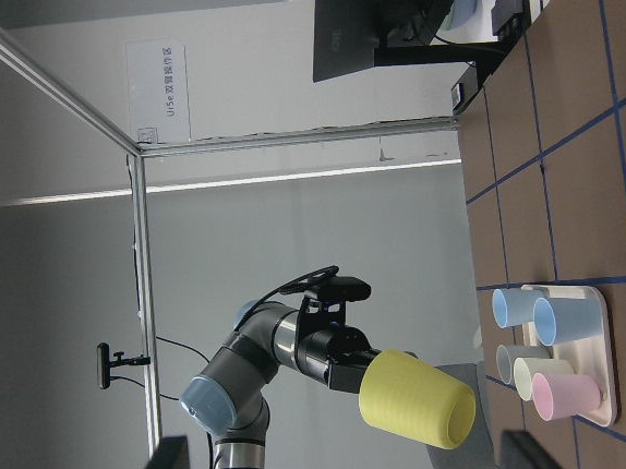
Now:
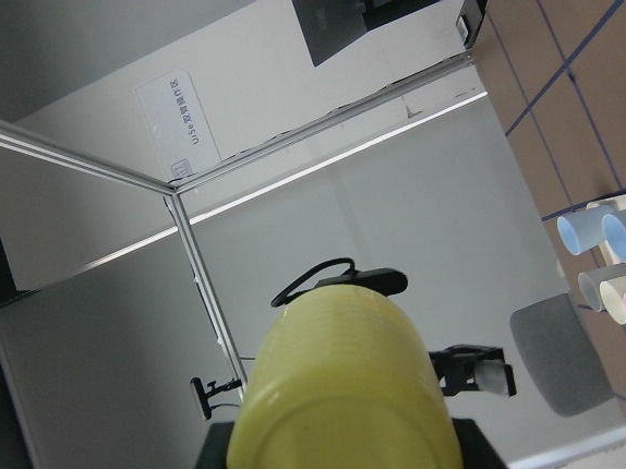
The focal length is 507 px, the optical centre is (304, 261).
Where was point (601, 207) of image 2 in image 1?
[534, 291]
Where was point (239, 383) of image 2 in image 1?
[147, 361]
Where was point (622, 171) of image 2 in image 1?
[561, 264]
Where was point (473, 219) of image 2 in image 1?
[412, 272]
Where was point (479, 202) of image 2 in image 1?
[421, 257]
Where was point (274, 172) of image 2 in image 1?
[239, 169]
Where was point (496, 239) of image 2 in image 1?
[427, 296]
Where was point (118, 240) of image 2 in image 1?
[61, 185]
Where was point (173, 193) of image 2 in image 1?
[138, 155]
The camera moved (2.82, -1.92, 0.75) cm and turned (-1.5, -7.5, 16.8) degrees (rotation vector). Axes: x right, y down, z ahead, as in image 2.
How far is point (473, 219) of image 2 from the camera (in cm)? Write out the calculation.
Same point in image 1: (412, 272)
Lens distortion: small
Corrected for the turn = (412, 272) rotated by (1.5, 7.5, -16.8) degrees = (479, 216)
Shift in x = 479 - 473 = 6 px, too small to triangulate
Estimated depth ≈ 255.0 cm
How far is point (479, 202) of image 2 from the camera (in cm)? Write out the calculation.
Same point in image 1: (421, 257)
Lens distortion: small
Corrected for the turn = (421, 257) rotated by (1.5, 7.5, -16.8) degrees = (484, 198)
Shift in x = 484 - 479 = 5 px, too small to triangulate
Estimated depth ≈ 254.6 cm
